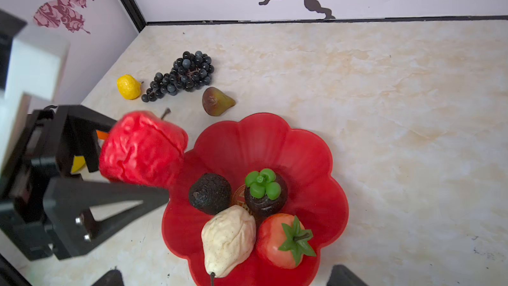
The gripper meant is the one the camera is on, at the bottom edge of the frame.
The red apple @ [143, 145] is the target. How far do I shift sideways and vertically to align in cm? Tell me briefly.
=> 6.7 centimeters left and 2.0 centimeters up.
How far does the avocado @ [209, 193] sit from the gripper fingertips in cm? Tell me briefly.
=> 19.9 centimeters, roughly.
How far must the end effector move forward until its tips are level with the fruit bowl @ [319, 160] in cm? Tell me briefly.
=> 20.9 centimeters more.
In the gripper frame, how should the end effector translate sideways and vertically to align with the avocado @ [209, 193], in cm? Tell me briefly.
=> The gripper should go 2.5 centimeters left and 8.3 centimeters down.
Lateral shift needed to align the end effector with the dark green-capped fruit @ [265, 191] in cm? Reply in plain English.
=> 4.9 centimeters right to line up with the dark green-capped fruit @ [265, 191].
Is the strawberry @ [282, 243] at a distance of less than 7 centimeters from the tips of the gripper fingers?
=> no
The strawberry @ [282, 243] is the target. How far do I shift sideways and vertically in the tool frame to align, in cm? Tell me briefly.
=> It's 6.2 centimeters right and 10.1 centimeters down.
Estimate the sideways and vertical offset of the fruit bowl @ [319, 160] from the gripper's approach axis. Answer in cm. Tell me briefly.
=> Move 12.9 centimeters right and 5.0 centimeters down.
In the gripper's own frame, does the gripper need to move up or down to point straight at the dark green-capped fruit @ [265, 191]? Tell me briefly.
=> Shift down.
